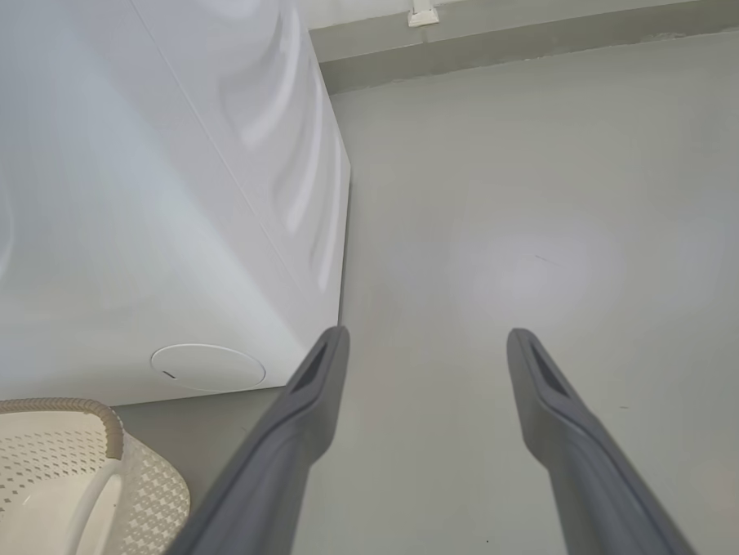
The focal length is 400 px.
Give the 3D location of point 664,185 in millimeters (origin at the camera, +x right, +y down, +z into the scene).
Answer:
(453, -145, 571)

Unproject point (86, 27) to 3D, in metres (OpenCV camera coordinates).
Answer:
(-0.133, -0.118, 0.205)

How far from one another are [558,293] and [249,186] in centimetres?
38.5

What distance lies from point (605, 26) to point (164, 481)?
1.146 m

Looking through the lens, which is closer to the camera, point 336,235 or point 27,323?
point 27,323

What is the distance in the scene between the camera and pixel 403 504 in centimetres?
37.8

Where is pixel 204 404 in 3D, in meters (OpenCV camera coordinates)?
(-0.201, 0.156, 0.502)

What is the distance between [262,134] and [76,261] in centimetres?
18.3

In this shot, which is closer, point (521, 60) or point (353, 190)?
point (353, 190)

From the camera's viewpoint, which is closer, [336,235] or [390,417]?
[390,417]

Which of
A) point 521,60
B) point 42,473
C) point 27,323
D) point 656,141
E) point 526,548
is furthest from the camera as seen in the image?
point 521,60

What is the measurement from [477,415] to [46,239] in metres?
0.401

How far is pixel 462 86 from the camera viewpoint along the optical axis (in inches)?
35.92

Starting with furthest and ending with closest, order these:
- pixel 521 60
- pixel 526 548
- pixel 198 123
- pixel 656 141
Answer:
pixel 521 60 → pixel 656 141 → pixel 526 548 → pixel 198 123

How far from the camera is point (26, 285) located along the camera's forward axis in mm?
335

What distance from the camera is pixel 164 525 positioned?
0.370 metres

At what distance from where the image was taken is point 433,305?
53.3 cm

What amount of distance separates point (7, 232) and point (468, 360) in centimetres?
42.3

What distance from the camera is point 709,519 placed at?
29.8cm

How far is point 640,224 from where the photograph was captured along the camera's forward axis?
1.752 feet

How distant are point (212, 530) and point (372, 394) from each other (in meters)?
0.426

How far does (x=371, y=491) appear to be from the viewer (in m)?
0.396

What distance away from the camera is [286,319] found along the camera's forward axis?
37.6 cm
